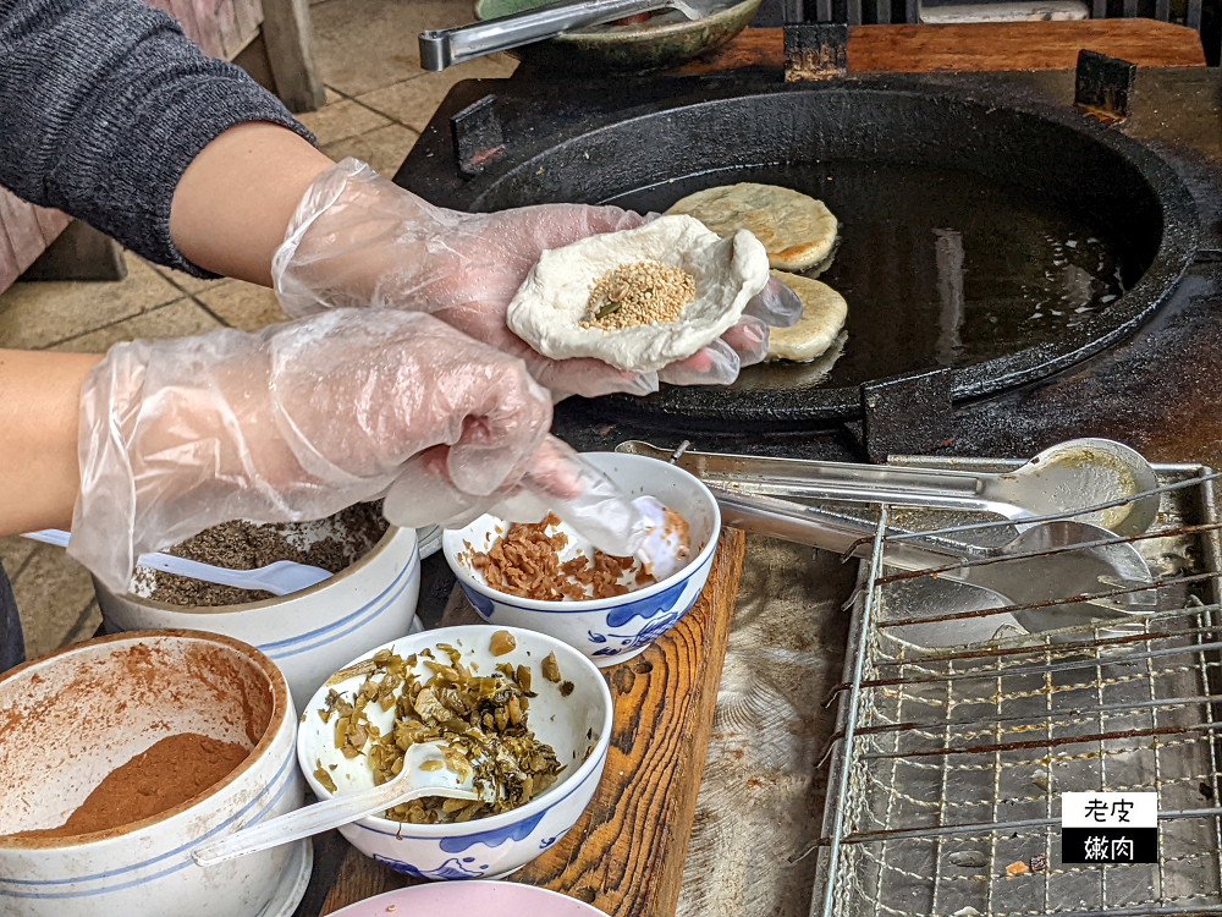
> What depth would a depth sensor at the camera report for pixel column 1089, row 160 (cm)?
Around 106.0cm
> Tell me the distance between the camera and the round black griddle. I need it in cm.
Around 109.3cm
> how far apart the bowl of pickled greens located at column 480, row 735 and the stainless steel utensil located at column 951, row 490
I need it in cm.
Around 24.3cm
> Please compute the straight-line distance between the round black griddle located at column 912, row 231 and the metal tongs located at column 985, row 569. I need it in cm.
Around 42.2cm
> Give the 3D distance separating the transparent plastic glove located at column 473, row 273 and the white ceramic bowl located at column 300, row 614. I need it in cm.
Around 19.2cm
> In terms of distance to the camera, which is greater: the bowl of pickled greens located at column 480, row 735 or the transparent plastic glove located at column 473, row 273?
The transparent plastic glove
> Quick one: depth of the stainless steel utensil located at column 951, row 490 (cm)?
Around 75.9cm
